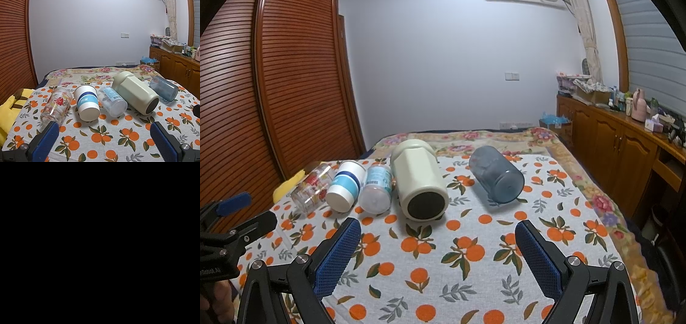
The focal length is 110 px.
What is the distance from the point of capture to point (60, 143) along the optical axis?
21.3 cm

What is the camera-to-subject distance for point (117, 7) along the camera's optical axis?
1.868 metres

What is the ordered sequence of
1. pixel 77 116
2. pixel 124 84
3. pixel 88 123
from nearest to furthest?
pixel 88 123, pixel 77 116, pixel 124 84

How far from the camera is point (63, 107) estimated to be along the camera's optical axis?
270 millimetres

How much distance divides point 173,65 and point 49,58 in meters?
2.303

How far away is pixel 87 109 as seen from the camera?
10.14 inches

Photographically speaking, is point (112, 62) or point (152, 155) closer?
point (152, 155)

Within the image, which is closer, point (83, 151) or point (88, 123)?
point (83, 151)

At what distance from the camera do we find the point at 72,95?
15.74 inches

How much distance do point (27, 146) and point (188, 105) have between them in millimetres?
464

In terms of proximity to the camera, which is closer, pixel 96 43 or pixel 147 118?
pixel 147 118

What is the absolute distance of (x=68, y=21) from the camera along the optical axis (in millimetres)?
1867

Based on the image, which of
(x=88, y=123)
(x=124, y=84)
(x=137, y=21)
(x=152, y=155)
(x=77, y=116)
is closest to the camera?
(x=152, y=155)

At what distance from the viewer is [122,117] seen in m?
0.291

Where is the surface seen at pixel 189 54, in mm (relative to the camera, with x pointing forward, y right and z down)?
(1491, 1544, -502)

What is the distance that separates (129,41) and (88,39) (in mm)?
829

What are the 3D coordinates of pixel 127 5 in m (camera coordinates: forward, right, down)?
(1.864, 0.527, -1.540)

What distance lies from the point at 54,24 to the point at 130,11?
149.0 cm

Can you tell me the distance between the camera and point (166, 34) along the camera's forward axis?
2.151 m

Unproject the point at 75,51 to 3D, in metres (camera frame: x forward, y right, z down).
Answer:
(2.136, -0.490, -0.578)

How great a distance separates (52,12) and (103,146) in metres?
2.302

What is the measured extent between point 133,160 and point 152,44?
2.484 m

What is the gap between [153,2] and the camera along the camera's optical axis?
6.058 feet
